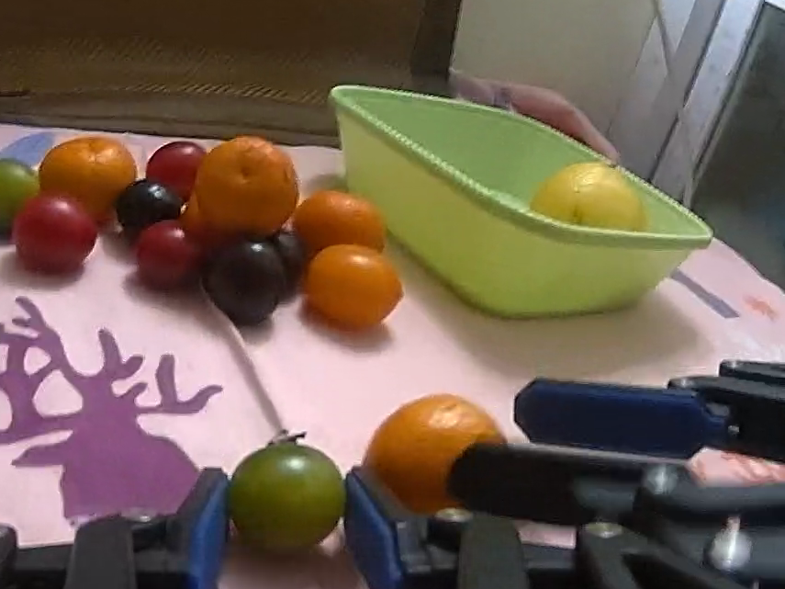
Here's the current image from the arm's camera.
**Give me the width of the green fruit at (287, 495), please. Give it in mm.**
26 mm

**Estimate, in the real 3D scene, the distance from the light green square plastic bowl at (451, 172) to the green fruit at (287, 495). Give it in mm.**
165 mm

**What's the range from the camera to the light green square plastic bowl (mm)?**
262 mm

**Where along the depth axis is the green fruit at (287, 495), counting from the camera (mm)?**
145 mm

